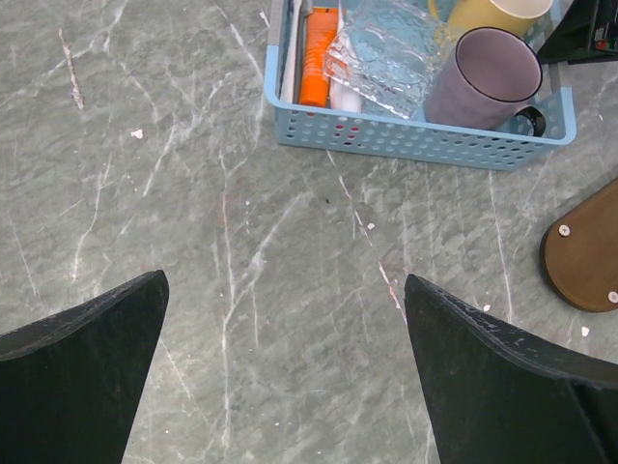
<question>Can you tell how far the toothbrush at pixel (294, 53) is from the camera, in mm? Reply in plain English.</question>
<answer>Looks like 460 millimeters.</answer>
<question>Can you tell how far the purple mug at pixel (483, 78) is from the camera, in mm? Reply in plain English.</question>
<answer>Looks like 427 millimeters.</answer>
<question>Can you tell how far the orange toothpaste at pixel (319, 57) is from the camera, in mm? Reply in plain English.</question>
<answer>Looks like 453 millimeters.</answer>
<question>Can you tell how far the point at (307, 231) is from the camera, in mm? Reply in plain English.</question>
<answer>Looks like 422 millimeters.</answer>
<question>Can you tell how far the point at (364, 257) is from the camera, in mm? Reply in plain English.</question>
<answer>Looks like 421 millimeters.</answer>
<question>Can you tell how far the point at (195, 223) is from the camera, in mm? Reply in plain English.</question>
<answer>Looks like 409 millimeters.</answer>
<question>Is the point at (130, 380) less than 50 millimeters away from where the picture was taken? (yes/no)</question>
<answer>No</answer>
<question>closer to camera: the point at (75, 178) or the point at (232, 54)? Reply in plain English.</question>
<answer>Going with the point at (75, 178).</answer>
